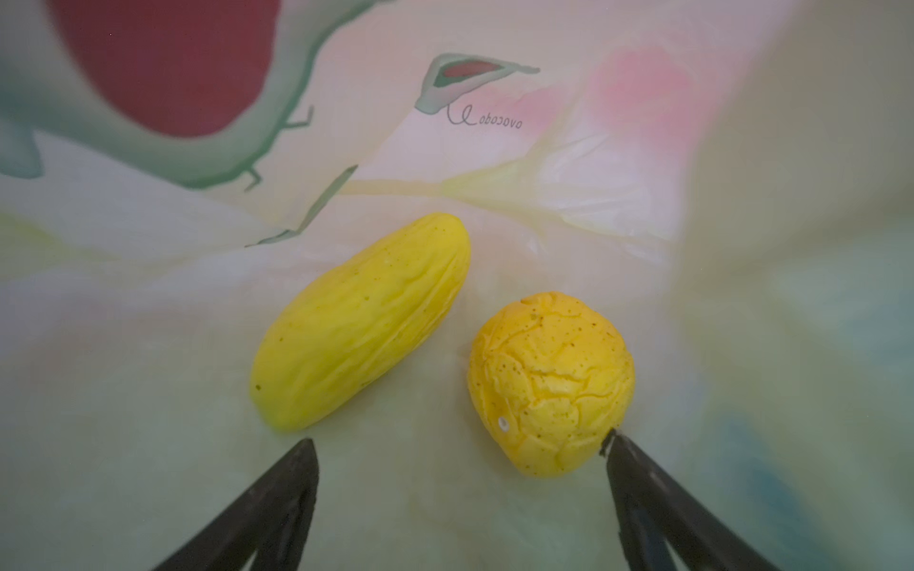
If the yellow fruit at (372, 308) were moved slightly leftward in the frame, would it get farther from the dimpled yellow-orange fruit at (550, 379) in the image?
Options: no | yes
yes

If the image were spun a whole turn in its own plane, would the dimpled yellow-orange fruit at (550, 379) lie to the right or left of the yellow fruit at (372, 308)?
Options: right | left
right

